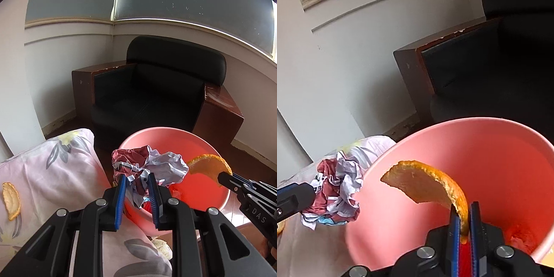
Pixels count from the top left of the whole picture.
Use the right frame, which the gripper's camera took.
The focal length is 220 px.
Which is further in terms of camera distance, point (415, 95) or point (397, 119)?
point (397, 119)

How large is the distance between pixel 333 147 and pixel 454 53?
0.658 metres

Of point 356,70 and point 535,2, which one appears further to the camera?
point 356,70

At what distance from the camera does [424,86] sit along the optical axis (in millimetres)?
790

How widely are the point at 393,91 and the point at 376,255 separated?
115.5 cm

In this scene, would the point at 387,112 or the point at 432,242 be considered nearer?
the point at 432,242

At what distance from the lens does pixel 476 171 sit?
29.5cm

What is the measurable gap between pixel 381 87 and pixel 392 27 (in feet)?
1.155

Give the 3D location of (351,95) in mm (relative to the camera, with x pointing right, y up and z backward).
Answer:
(-360, 236, -1169)

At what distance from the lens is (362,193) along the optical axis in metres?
0.243

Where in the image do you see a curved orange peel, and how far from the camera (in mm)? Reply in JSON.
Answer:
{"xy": [427, 184], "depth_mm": 130}

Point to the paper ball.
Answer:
(338, 191)

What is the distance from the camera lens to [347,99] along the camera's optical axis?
3.817ft

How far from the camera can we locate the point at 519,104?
0.540 metres

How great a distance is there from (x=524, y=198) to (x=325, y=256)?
270 mm

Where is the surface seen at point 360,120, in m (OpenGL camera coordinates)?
(-0.320, 0.104, -1.240)

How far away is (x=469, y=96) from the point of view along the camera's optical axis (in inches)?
26.80

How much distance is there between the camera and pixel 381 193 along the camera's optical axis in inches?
10.51

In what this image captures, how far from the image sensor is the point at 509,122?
9.08 inches
